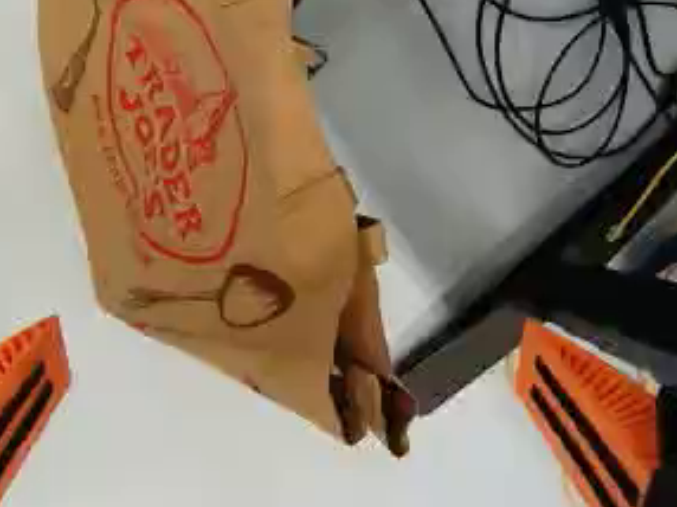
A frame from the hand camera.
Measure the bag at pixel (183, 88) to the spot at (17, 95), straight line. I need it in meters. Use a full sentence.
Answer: In the real scene, the bag at pixel (183, 88) and the spot at (17, 95) are separated by 0.251 meters, point to point.
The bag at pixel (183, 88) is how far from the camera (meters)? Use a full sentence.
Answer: From where the picture was taken, the bag at pixel (183, 88) is about 0.308 meters away.
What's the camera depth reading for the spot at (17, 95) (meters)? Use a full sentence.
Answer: Looking through the camera, the spot at (17, 95) is about 0.465 meters away.
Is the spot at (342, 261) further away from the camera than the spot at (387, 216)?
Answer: No
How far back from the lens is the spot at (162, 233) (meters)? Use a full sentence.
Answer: The picture puts the spot at (162, 233) at a depth of 0.381 meters.
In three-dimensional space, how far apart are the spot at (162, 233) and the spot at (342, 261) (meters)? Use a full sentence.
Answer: The spot at (162, 233) and the spot at (342, 261) are 0.159 meters apart.
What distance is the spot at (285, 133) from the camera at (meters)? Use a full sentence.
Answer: Seen from the camera, the spot at (285, 133) lies at a depth of 0.264 meters.
